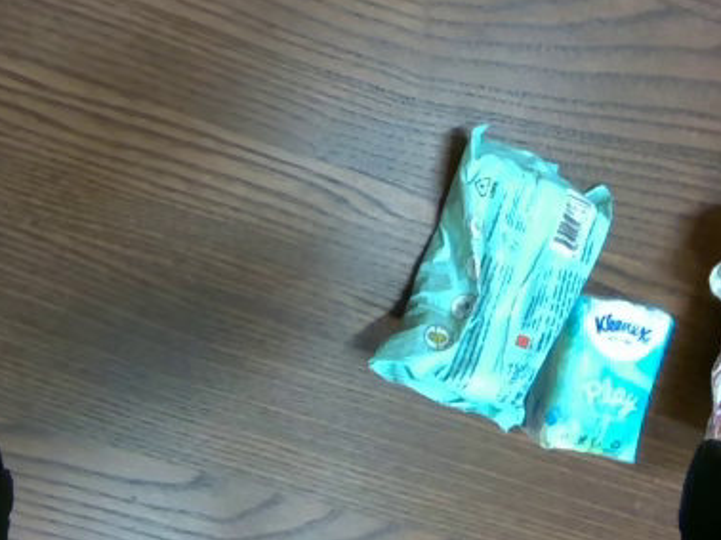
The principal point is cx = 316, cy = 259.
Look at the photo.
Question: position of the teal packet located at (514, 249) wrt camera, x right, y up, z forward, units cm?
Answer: (8.7, 0.5, 27.4)

